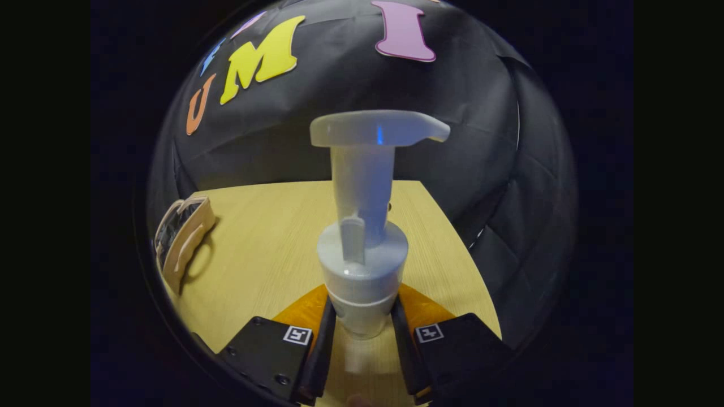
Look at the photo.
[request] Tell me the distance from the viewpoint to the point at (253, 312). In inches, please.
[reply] 7.9 inches.
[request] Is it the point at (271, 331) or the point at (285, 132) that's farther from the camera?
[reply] The point at (285, 132).
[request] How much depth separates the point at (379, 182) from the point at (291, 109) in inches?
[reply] 15.4 inches.
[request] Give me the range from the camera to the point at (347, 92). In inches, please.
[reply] 16.7 inches.
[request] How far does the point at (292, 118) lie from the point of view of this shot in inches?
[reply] 18.7 inches.
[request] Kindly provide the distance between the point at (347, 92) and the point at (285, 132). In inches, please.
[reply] 9.6 inches.
